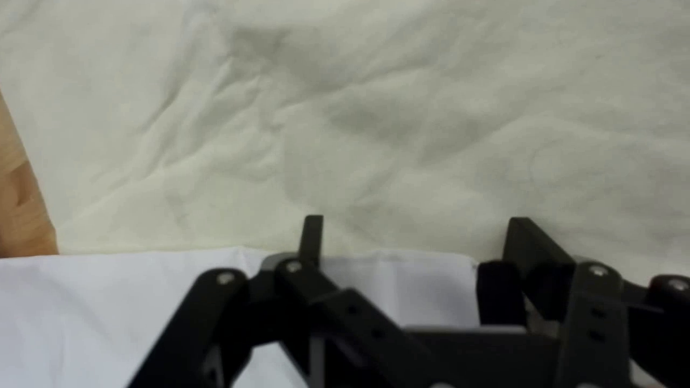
**Question:** Which of these is closer to the viewer: pixel (173,180) or pixel (519,169)?
1: pixel (519,169)
2: pixel (173,180)
**Answer:** 1

**Question:** What distance separates pixel (490,340) from the camera?
1: 9.1 cm
2: 18.7 cm
**Answer:** 1

**Question:** Length of the straight line joining pixel (664,111) and pixel (173,180)?
1: 22.0 cm
2: 13.1 cm
3: 61.8 cm
4: 36.9 cm
**Answer:** 1

